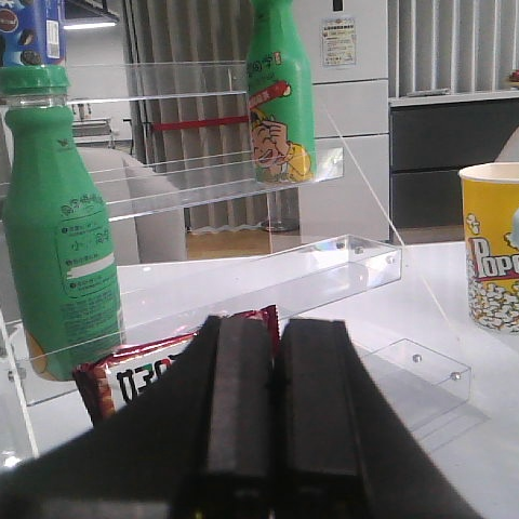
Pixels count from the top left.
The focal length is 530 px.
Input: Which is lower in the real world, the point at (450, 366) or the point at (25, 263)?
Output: Of the point at (450, 366) and the point at (25, 263), the point at (450, 366) is lower.
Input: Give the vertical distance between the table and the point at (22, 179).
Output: The point at (22, 179) is 23.7 centimeters above the table.
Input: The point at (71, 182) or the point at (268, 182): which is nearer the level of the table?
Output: The one that's lower is the point at (268, 182).
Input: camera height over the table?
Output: The camera is 27.9 centimeters above the table.
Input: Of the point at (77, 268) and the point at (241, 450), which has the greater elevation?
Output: The one that's higher is the point at (241, 450).
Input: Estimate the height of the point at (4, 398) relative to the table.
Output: The point at (4, 398) is 0.0 centimeters above the table.
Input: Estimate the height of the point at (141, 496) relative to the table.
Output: Measured up from the table, the point at (141, 496) is at 23.7 centimeters.
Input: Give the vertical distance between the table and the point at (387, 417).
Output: Relative to the table, the height of the point at (387, 417) is 23.0 centimeters.
